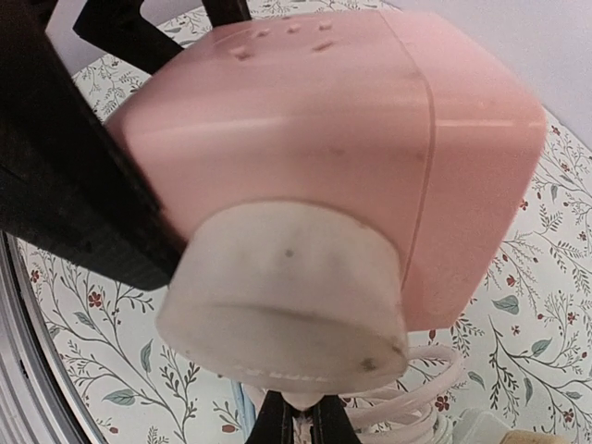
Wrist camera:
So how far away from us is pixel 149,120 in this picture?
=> ~0.037 m
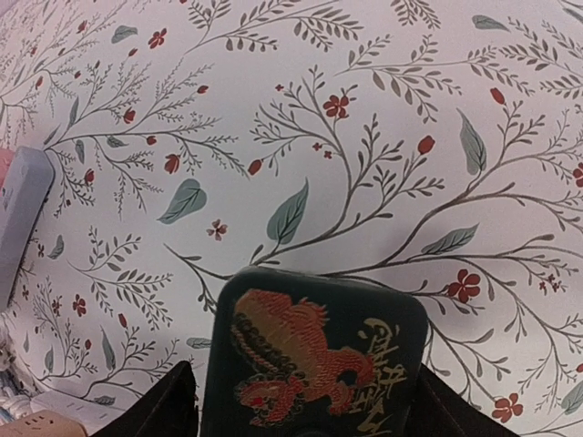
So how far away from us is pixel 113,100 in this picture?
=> ~0.187 m
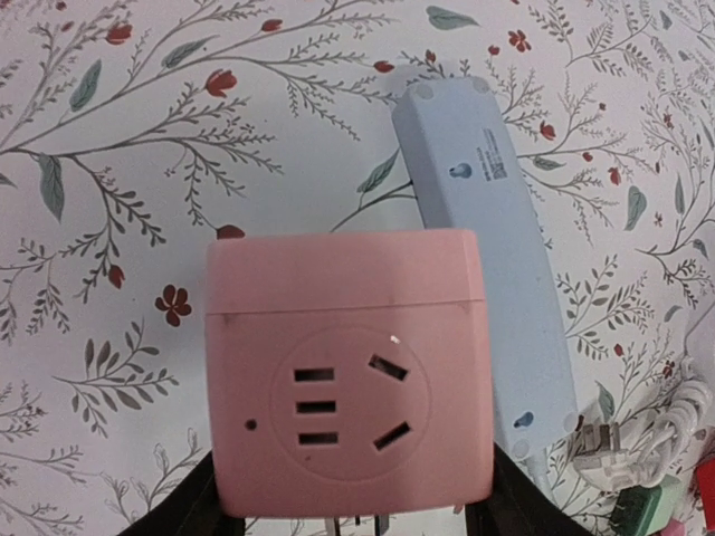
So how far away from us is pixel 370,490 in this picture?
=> ~0.065 m
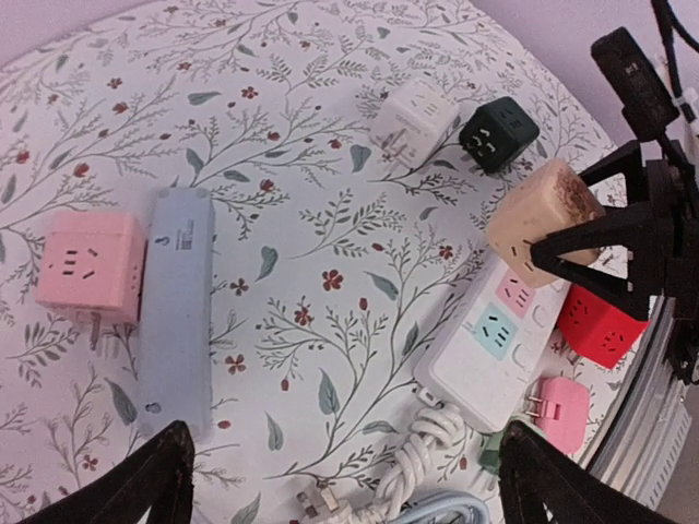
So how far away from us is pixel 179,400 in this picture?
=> ~0.191 m
